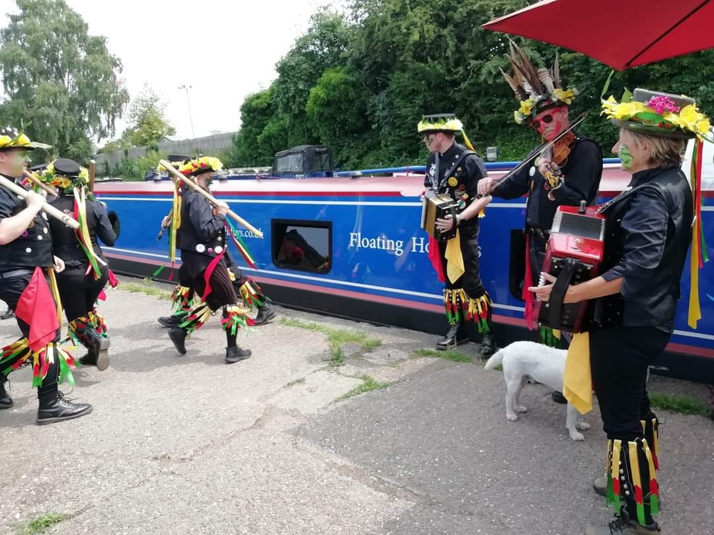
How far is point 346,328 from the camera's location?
6316 mm

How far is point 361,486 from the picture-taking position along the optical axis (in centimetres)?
323

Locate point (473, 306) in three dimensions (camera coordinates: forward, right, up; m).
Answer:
(5.11, 1.00, -0.34)

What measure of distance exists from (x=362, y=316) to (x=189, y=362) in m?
1.95

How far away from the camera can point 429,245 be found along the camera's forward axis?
17.2 feet

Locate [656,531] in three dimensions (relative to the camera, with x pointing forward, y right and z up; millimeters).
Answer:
(2555, 1284, -1134)

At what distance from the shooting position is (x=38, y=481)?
3.48m

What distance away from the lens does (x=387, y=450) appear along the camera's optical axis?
11.8 ft

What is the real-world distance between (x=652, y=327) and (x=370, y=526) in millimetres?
1577

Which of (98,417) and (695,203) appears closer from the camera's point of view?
(695,203)

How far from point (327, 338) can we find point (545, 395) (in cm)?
241

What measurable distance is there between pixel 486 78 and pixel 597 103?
4.24 metres

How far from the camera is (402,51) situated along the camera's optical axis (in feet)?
79.6

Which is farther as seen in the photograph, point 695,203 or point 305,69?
point 305,69

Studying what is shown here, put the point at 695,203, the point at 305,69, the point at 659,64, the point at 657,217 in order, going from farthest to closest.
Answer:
the point at 305,69 > the point at 659,64 > the point at 695,203 > the point at 657,217

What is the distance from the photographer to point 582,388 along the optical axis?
2.63m

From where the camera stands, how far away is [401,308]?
20.0 feet

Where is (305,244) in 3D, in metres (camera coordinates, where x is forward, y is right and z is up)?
(7.12, -0.61, 0.27)

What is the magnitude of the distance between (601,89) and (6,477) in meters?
18.6

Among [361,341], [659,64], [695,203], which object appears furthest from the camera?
[659,64]

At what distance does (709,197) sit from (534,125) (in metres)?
1.28

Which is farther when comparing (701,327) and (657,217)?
(701,327)

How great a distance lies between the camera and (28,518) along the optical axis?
122 inches
